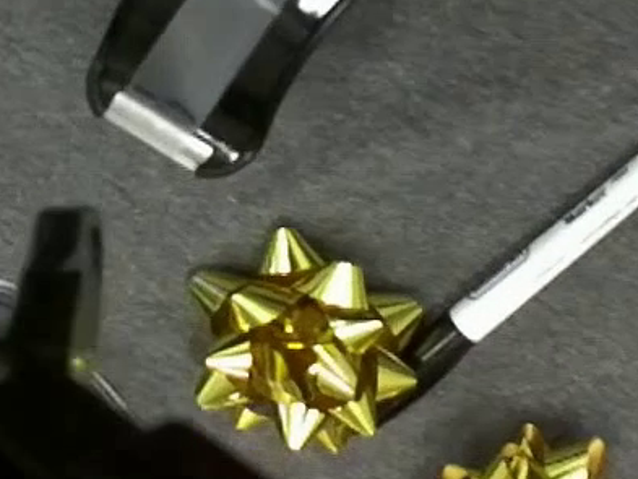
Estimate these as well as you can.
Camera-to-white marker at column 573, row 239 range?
357 mm
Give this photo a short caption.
Shiny bows and a marker on grey
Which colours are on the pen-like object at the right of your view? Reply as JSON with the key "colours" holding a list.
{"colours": ["white", "black"]}
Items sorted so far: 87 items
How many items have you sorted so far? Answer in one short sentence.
I have sorted 87 items so far.
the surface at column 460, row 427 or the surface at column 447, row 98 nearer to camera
The surface at column 447, row 98
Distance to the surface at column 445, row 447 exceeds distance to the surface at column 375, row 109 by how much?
59 mm
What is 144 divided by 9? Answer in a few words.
16
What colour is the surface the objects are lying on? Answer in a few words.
Dark grey
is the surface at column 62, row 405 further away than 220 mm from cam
No
